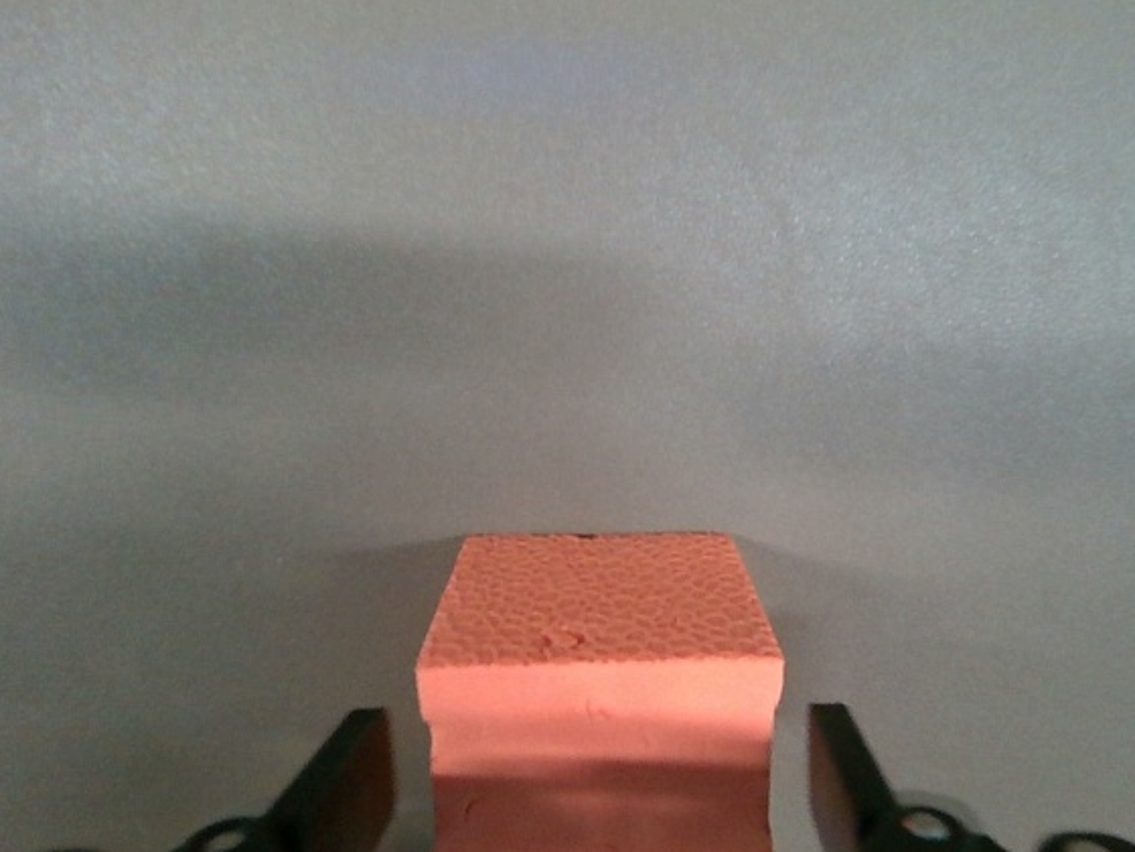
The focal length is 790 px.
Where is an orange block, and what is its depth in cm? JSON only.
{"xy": [600, 674], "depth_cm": 12.2}
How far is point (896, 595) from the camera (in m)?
0.186
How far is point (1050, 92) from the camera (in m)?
0.164
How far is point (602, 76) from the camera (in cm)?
15.7
